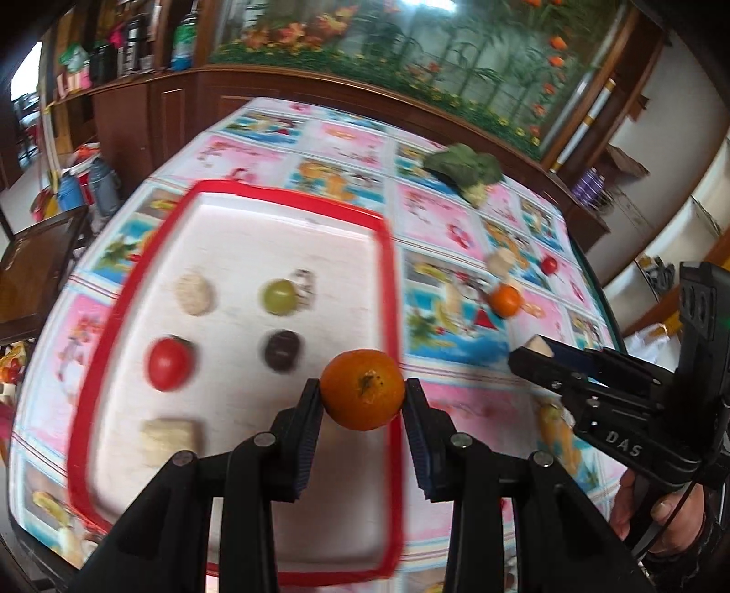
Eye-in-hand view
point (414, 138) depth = 19.3 in
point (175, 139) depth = 38.2 in
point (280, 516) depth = 4.7 in
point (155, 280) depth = 7.1 in
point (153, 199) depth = 8.6 in
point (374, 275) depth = 10.0 in
